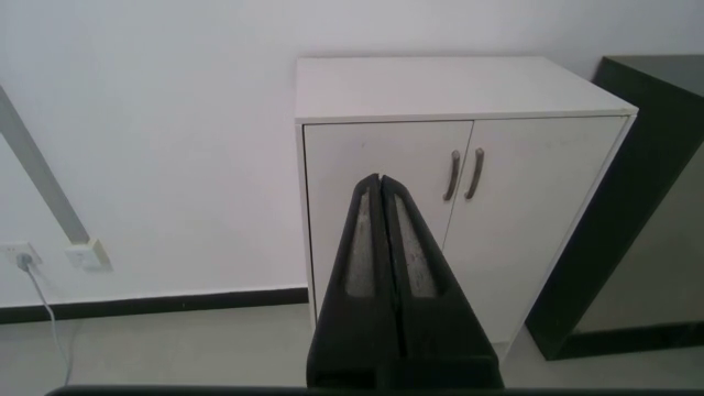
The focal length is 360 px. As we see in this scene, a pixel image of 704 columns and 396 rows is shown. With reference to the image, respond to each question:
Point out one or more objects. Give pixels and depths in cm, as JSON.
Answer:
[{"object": "white cabinet", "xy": [384, 154], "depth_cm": 50.0}, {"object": "handles", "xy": [476, 174], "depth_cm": 54.2}]

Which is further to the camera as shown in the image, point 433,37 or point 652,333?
point 652,333

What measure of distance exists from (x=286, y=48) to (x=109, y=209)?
56.0cm

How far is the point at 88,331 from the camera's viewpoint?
1.019 metres

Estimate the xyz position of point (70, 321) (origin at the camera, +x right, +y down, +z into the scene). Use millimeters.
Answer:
(-816, 347, 1040)

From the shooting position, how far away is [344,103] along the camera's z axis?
0.488 metres

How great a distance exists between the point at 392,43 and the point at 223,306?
2.799 ft

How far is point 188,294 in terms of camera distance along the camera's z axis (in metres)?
1.037

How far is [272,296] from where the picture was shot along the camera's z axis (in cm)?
107.0

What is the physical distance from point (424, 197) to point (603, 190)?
447 millimetres

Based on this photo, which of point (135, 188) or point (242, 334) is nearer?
point (135, 188)

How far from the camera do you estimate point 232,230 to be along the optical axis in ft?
2.980

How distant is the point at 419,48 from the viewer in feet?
2.262

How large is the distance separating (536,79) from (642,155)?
0.259m

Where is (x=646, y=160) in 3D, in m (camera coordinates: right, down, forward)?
(0.532, -0.077, 0.650)

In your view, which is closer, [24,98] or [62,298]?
[24,98]

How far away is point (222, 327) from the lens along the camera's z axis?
3.396ft

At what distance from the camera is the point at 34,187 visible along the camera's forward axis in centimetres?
77.5
